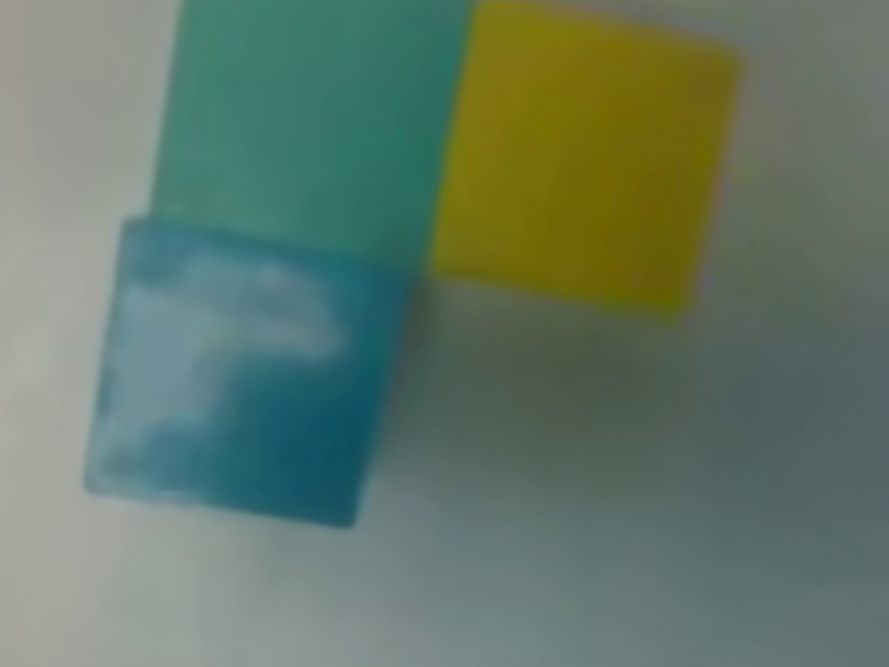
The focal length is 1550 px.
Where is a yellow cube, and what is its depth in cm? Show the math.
Location: (587, 151)
Endpoints: (559, 296), (612, 18)
Span in pixels = sqrt((612 - 559)**2 + (296 - 18)**2) = 283 px
True span ~ 4.3 cm
Distance = focal length * true span / span in pixels = 1550 * 4.3 / 283 = 23.6 cm
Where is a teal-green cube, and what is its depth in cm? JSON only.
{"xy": [314, 82], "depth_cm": 23.4}
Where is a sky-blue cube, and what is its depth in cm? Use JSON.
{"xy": [245, 370], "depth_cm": 23.5}
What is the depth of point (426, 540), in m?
0.281
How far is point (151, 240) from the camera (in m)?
0.230
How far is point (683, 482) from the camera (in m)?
0.286
